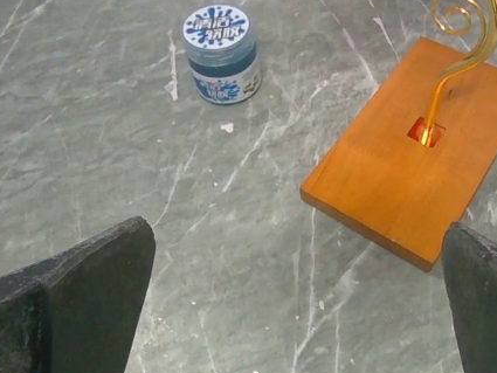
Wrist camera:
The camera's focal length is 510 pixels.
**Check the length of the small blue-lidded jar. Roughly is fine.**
9 centimetres

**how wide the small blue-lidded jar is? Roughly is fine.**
6 centimetres

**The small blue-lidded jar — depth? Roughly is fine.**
43 centimetres

